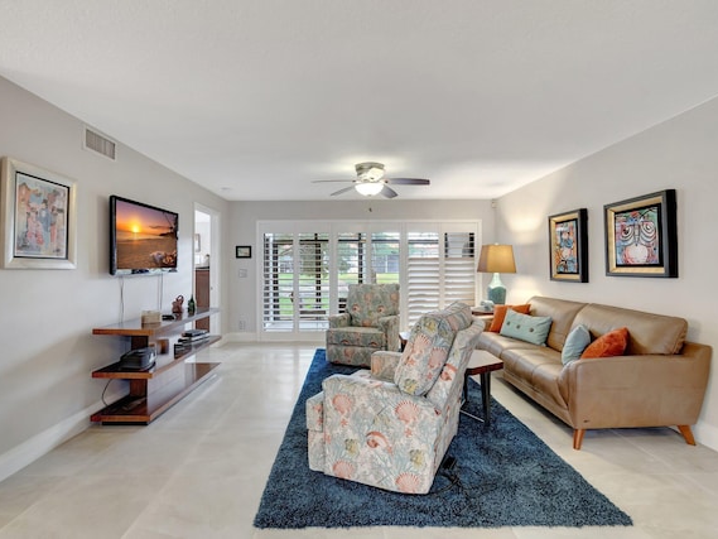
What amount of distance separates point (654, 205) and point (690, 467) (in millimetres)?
1968

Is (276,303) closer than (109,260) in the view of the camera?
No

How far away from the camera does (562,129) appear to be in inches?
125

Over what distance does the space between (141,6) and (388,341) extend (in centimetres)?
411

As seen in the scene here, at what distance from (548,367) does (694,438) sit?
3.49ft

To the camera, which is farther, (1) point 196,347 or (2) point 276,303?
(2) point 276,303

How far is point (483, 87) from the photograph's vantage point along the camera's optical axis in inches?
95.4

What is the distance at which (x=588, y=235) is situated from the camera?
158 inches

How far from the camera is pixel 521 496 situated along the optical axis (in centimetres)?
212

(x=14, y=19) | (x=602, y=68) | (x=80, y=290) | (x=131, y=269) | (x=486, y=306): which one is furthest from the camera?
(x=486, y=306)

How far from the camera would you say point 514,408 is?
3471mm

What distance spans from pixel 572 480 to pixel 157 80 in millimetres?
3576

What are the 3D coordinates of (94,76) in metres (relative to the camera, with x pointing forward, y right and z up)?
(2.22, -1.64, 1.19)

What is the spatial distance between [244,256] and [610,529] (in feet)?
19.0

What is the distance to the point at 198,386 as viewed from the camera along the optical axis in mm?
3995

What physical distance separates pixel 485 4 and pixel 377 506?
2.54 metres

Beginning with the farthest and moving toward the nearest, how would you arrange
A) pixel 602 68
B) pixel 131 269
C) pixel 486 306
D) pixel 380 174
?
1. pixel 486 306
2. pixel 380 174
3. pixel 131 269
4. pixel 602 68

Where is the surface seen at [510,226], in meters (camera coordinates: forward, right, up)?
(5.82, 2.37, 0.67)

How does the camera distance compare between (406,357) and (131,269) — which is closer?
(406,357)

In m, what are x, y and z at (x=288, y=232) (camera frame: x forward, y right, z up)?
(6.36, -1.24, 0.64)

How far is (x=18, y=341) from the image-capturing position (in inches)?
92.6

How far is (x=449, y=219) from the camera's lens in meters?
6.39

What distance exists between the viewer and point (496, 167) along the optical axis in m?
4.37
